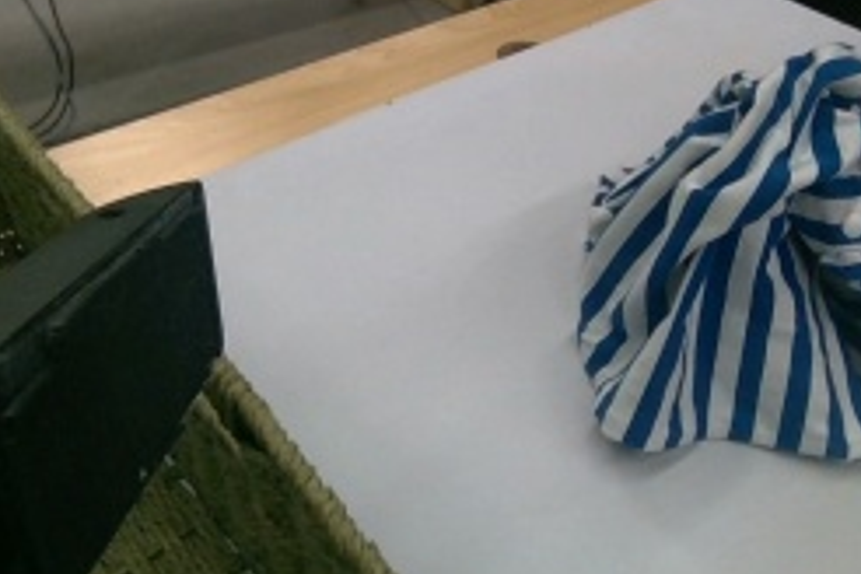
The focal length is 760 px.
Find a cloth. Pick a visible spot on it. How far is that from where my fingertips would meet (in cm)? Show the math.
Where the fingertips would meet: pixel (578, 210), depth ≈ 11.2 cm
Cloth: pixel (768, 264), depth ≈ 30.0 cm
Forward = object depth - fingertip depth = 30.0 - 11.2 = 18.8 cm
Right of the fingertips ≈ 9.1 cm
Down from the fingertips ≈ 2.5 cm
Straight-line distance = √(forward² + right² + down²) = √(18.8² + 9.1² + 2.5²) = 21.0 cm
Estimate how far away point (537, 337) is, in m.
0.35
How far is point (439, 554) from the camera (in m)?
0.27
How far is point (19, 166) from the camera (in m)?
0.26
